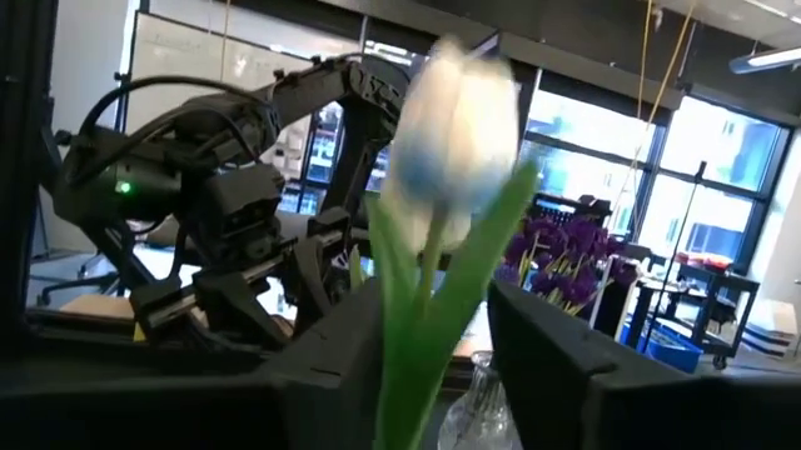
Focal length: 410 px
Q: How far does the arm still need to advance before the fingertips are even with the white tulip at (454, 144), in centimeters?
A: Roughly 2.1 centimeters.
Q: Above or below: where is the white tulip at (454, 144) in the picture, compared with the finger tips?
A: Above.
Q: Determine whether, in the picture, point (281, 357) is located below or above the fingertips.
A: Below.
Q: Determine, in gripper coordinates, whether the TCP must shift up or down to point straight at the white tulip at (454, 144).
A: Up.
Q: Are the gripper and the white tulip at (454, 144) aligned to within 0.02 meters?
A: No.
